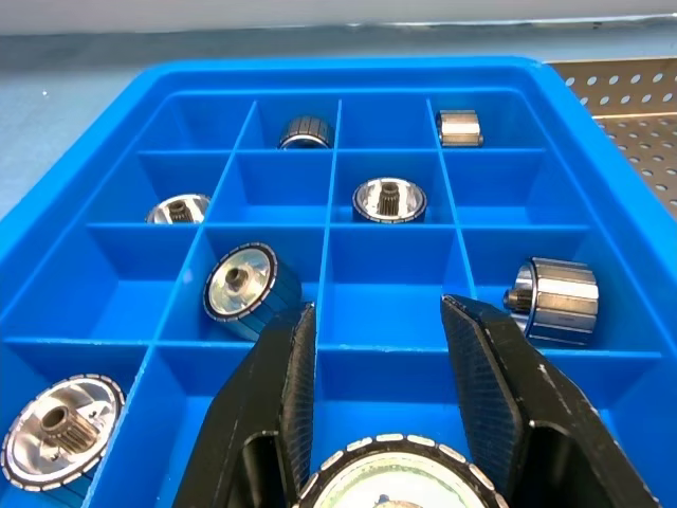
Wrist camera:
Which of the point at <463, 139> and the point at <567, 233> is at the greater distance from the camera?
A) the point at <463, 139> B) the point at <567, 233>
A
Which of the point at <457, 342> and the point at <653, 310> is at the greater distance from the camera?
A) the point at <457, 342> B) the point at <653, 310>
B
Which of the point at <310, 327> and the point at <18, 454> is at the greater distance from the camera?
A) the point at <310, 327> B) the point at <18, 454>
B
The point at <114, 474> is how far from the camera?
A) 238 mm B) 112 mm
B
